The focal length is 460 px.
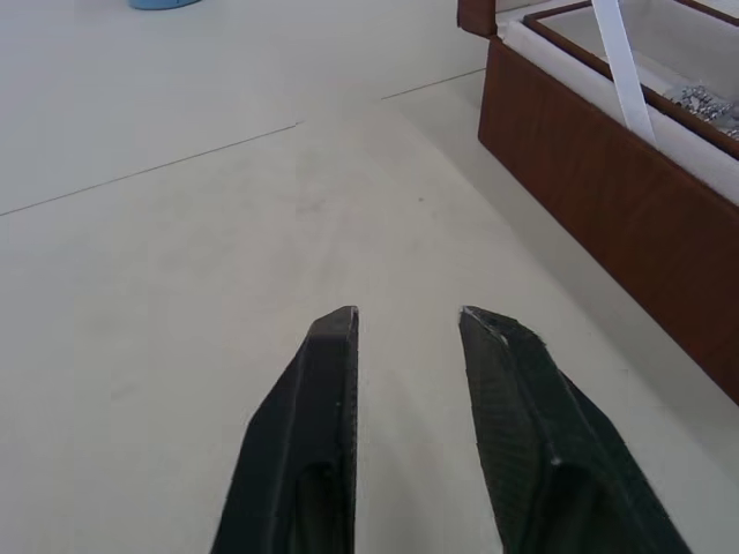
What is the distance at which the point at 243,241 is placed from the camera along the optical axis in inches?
7.69

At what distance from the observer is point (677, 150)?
0.432 feet

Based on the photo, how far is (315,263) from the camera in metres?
0.184

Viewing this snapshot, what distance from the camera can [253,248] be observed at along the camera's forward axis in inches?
7.56

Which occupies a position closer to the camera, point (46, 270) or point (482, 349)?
point (482, 349)

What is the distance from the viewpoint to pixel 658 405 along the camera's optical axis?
137 mm

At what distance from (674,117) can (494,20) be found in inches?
3.70

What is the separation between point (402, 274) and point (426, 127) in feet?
0.340

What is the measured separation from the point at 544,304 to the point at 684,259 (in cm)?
4.5

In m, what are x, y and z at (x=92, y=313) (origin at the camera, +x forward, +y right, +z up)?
(0.176, -0.106, -0.015)

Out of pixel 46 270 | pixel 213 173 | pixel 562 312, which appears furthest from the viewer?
pixel 213 173

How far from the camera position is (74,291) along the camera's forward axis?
0.184 meters

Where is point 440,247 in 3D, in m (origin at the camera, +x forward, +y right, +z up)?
(0.185, 0.029, 0.011)

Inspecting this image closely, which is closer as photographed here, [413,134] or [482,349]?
[482,349]

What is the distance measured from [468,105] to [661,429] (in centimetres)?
18.8

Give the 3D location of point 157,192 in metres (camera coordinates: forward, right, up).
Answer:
(0.224, -0.103, 0.041)

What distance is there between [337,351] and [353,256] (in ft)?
0.372

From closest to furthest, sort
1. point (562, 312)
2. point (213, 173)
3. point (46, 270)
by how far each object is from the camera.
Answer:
point (562, 312) → point (46, 270) → point (213, 173)

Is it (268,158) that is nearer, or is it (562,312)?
(562,312)

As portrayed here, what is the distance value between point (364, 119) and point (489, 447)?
20.9 cm

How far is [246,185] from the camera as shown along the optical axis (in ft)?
0.726

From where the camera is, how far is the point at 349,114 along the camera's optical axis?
256 millimetres

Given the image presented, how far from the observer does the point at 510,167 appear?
21.3 cm
